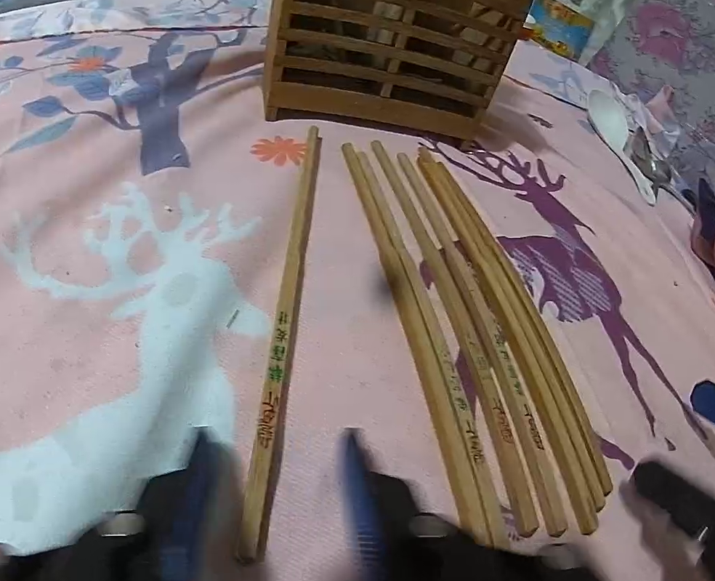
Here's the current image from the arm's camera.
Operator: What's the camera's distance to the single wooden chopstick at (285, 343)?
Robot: around 15 cm
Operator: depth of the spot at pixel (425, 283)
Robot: around 19 cm
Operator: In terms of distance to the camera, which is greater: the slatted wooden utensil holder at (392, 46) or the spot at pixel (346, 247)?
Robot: the slatted wooden utensil holder at (392, 46)
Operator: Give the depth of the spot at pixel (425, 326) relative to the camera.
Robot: around 17 cm
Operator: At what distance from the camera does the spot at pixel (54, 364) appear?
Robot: around 12 cm
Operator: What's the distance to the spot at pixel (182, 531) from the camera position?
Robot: around 7 cm
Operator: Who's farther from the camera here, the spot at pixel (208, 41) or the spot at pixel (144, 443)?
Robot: the spot at pixel (208, 41)
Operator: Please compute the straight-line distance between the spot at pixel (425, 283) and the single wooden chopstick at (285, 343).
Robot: around 7 cm
